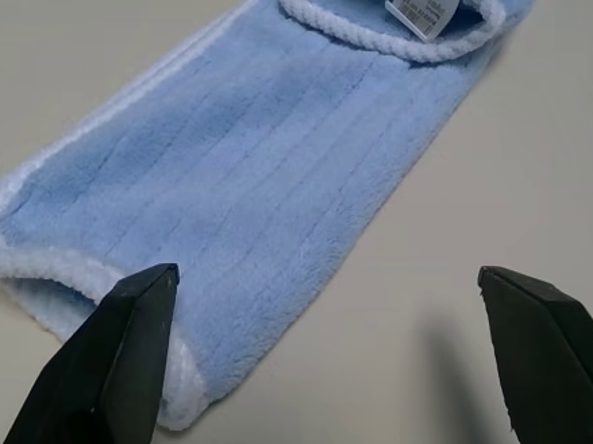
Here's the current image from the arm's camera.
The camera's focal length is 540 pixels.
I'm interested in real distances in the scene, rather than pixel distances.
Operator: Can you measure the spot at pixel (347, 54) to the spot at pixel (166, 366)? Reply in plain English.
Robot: roughly 0.11 m
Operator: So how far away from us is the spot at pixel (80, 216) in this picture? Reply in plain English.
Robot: Somewhere near 0.13 m.
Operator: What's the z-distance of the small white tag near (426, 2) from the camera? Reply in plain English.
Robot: Depth: 0.16 m.
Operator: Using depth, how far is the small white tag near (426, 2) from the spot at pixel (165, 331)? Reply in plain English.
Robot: Roughly 0.12 m.
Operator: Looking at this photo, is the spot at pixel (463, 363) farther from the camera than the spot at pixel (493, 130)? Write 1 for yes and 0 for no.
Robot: 0
